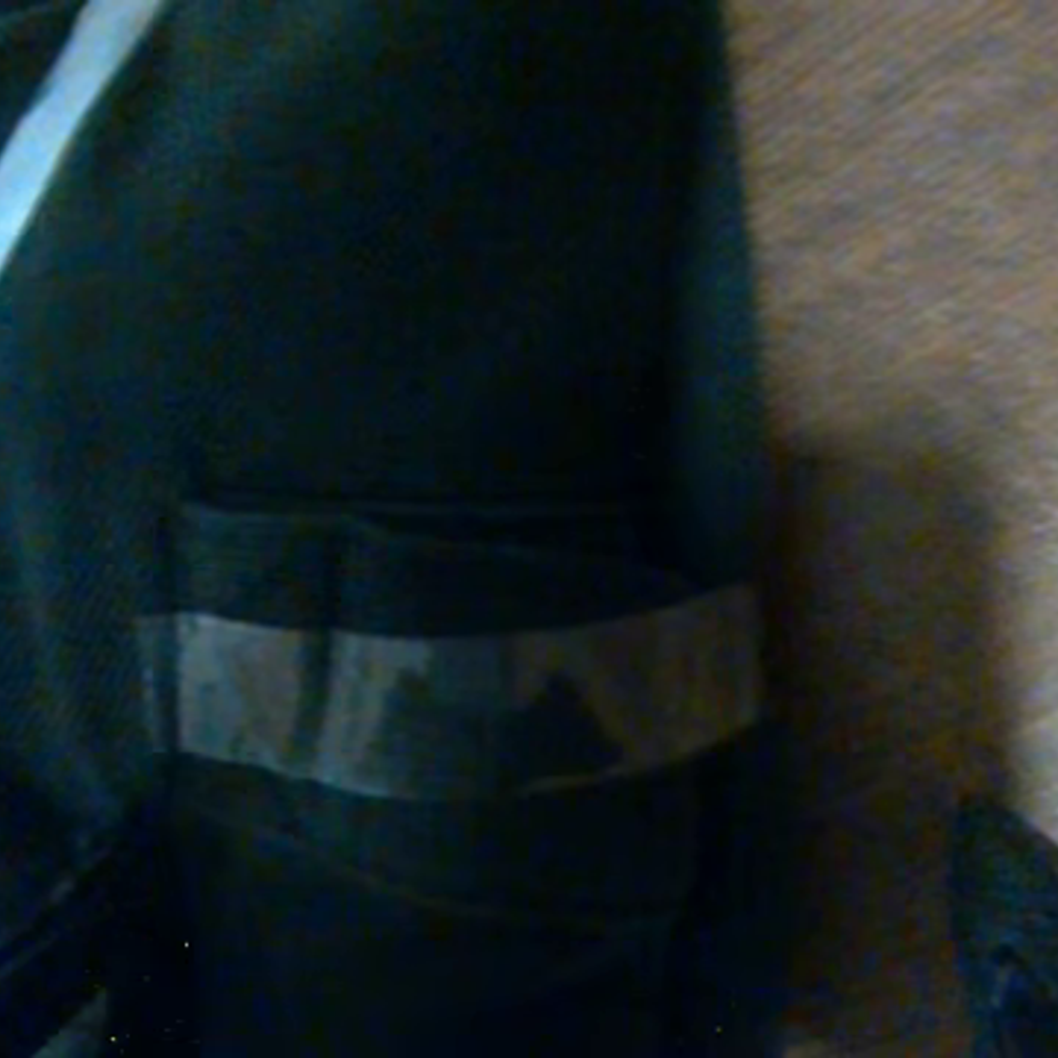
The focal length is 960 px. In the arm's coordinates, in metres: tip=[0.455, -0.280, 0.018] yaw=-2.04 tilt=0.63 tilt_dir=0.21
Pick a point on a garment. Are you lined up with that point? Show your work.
Garment: pixel (265, 615)
Where the gripper would land if lowered vertically: (518, 875)
Gap right in the image ≈ -0.011 m
Gap up in the image ≈ 0.027 m
Image right, in the arm's axes = (cos(yaw), sin(yaw)) = (cos(-2.04), sin(-2.04)) = (-0.452, -0.892)
Image up, in the arm's axes = (-sin(yaw), cos(yaw)) = (0.892, -0.452)
Move = gap right * image right + gap up * image up = -0.011 * (-0.452, -0.892) + 0.027 * (0.892, -0.452) = (0.029, -0.002) m
New position = tip + move = (0.455, -0.280) + (0.029, -0.002) = (0.484, -0.282) m
Distance to move = sqrt(0.029^2 + (-0.002)^2) = 0.029 m
Lined up (within 0.02 m)? 0.029 >= 0.02, so no
